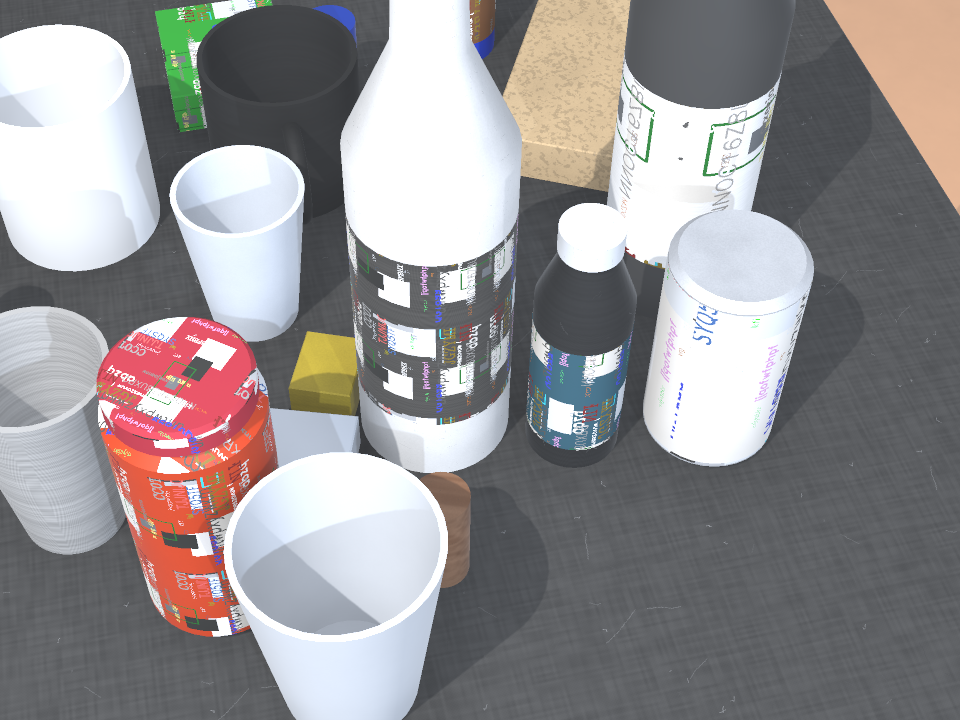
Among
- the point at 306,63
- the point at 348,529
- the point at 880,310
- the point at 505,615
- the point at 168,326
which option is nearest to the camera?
the point at 168,326

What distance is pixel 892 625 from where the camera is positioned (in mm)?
680

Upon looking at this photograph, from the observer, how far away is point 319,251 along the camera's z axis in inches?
32.60

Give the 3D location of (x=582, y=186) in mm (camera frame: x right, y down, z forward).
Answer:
(60, -102, 863)

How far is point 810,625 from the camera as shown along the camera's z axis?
2.229 ft

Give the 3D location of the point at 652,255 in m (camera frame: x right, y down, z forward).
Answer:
(0.090, -0.054, 0.764)

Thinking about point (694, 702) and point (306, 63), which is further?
point (306, 63)

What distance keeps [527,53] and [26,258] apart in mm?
322

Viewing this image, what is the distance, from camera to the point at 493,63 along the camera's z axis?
0.937 metres

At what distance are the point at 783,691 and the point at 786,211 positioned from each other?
310 millimetres

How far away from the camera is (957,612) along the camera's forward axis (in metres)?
0.685

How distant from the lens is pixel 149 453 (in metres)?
0.562

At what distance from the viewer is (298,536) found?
0.622m

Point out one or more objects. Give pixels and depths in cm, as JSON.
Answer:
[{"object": "block", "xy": [326, 375], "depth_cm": 73.9}, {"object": "can", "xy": [725, 335], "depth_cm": 65.6}]

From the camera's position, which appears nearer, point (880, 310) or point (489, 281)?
point (489, 281)

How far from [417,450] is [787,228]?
20.6 centimetres

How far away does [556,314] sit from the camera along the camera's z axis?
2.154 feet

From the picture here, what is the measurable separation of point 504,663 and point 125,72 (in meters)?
0.364
